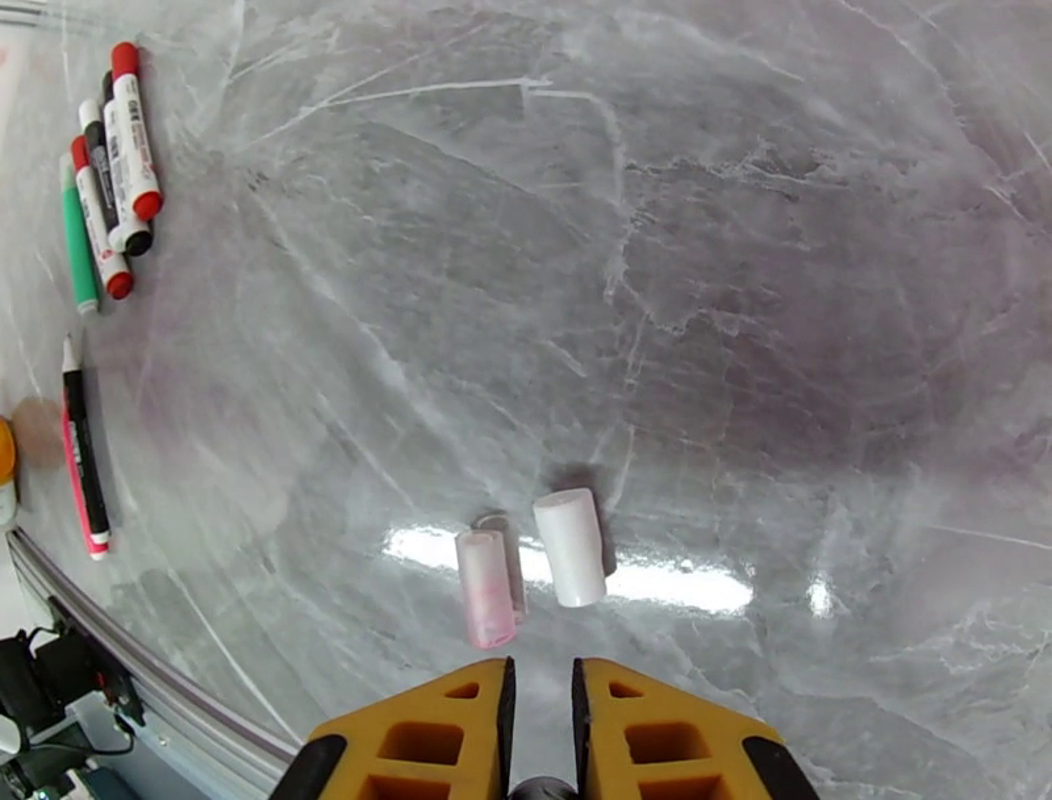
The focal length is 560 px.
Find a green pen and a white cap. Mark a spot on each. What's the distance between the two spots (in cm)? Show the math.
Green pen: pixel (86, 292), depth ≈ 22.8 cm
White cap: pixel (567, 520), depth ≈ 14.9 cm
Gap across the image ≈ 28.6 cm
Depth gap = 22.8 - 14.9 = 7.9 cm
Total distance = sqrt(gap across the image^2 + depth gap^2) = sqrt(28.6^2 + 7.9^2) = 29.7 cm
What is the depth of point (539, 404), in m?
0.16
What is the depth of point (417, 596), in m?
0.19
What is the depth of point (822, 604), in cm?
14.1
